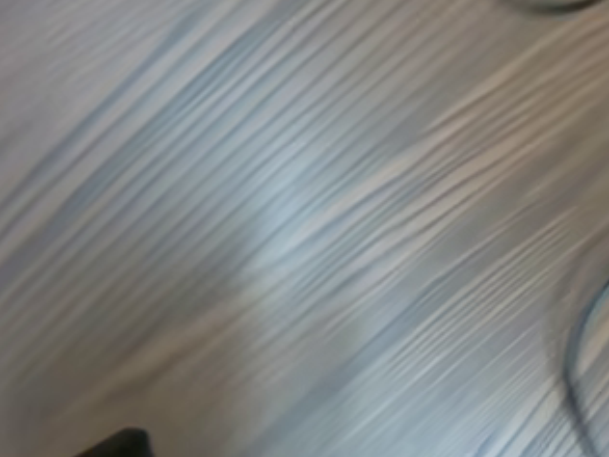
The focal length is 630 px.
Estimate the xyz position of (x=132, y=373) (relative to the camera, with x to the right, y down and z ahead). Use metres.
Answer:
(-0.084, 0.072, 0.329)

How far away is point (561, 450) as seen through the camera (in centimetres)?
35.5

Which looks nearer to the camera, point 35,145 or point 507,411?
point 35,145

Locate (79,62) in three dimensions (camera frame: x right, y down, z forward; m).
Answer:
(-0.107, -0.081, 0.331)

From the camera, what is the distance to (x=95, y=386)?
327 mm

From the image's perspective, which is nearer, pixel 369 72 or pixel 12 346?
pixel 12 346

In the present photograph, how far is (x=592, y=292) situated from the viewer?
1.182ft

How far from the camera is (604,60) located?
1.199ft

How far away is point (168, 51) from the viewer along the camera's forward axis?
33.6 cm

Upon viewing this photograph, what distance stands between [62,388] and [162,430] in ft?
0.169

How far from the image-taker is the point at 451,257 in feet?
1.150

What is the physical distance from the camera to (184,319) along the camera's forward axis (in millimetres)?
333

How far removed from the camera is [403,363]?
34.5 centimetres

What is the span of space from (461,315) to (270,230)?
118 millimetres

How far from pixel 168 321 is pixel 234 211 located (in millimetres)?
64

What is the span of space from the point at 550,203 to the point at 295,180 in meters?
0.152

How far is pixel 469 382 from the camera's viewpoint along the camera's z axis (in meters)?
0.349

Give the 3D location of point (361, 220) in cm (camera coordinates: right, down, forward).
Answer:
(3.2, -0.4, 34.5)

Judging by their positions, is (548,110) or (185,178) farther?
(548,110)

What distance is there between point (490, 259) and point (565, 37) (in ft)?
0.473

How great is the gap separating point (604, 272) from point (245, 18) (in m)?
0.255
